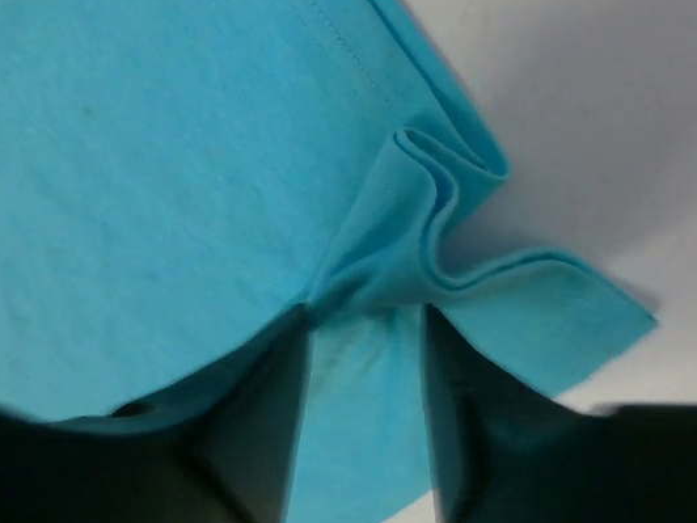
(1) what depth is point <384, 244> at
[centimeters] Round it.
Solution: 15 centimeters
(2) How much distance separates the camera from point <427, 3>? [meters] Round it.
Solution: 0.13 meters
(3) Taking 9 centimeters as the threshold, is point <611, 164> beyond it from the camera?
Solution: yep
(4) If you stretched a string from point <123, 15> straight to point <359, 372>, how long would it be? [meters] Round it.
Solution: 0.13 meters
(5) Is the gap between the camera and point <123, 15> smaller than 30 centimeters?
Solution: yep
